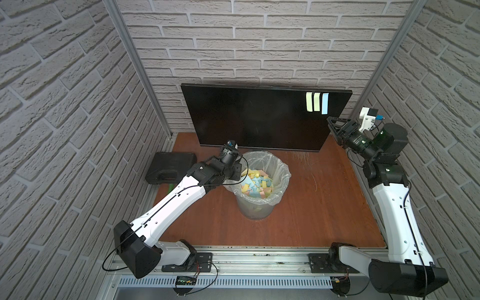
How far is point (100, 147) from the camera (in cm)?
67.5
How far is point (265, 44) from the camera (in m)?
0.830
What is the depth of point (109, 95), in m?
0.716
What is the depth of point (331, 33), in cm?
79.7
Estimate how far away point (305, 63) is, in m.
0.897
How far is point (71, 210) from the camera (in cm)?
56.7
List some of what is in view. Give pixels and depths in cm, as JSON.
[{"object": "clear plastic bin liner", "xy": [263, 180], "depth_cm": 90.1}, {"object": "blue sticky note", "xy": [325, 95], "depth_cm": 64.7}, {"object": "yellow-green sticky note", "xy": [316, 96], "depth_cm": 65.1}, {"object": "black plastic tool case", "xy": [163, 170], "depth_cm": 96.0}, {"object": "grey waste bin", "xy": [256, 210], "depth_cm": 77.1}, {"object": "left small circuit board", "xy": [181, 280], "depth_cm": 73.4}]
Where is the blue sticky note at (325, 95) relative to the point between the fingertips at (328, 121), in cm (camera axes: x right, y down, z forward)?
-1.1, -9.2, 0.0
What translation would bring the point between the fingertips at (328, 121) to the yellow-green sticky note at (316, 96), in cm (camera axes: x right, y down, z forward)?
-4.0, -9.1, 0.4
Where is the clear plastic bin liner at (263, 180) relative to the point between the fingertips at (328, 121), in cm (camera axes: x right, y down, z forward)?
-20.6, 25.1, 25.4
